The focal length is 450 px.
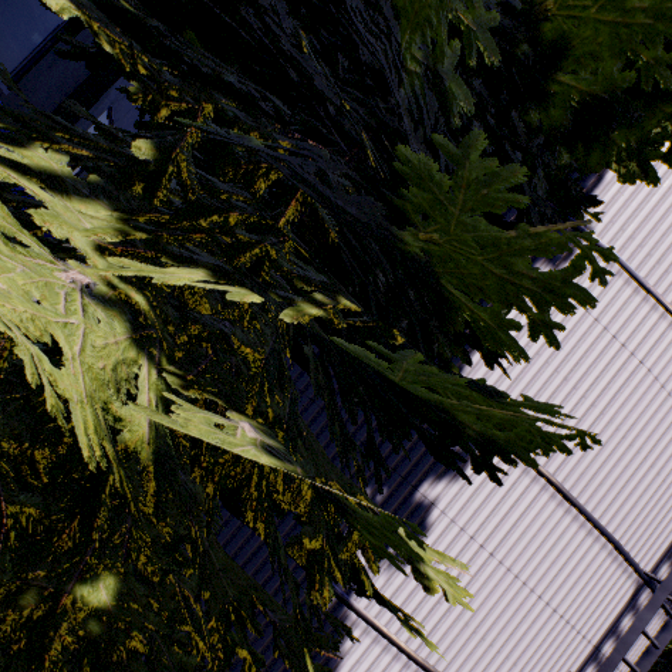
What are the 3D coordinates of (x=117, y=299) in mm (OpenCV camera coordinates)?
(-1232, -204, 2443)

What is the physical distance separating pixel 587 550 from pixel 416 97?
6776 mm

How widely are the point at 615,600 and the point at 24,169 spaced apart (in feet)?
30.7

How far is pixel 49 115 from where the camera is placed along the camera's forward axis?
407 cm

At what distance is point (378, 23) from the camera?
350cm

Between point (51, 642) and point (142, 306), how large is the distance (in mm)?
2096

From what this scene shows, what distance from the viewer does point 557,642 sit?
6.93m

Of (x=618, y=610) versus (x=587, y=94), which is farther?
(x=618, y=610)

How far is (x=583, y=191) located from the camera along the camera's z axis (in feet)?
23.9

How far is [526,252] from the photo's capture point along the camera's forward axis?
2653 millimetres

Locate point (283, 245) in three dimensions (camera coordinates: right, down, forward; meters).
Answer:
(-0.43, -0.70, 3.56)

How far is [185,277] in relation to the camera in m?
2.52

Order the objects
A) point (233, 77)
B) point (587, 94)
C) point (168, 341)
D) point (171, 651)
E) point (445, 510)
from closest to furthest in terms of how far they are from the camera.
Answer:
point (168, 341), point (171, 651), point (587, 94), point (233, 77), point (445, 510)

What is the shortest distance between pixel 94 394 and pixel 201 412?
57 centimetres

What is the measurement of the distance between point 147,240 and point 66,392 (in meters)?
1.84

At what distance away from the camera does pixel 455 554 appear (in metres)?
6.33

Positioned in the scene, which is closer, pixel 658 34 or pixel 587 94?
pixel 658 34

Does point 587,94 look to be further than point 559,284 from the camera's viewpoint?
Yes

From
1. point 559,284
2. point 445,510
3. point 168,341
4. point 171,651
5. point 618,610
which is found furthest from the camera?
point 618,610

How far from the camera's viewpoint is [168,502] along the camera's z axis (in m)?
3.35

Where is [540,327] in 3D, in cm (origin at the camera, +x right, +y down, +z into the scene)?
(125, -4, 299)

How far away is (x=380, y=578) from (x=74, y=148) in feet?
19.9

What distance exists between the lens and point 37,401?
110 inches
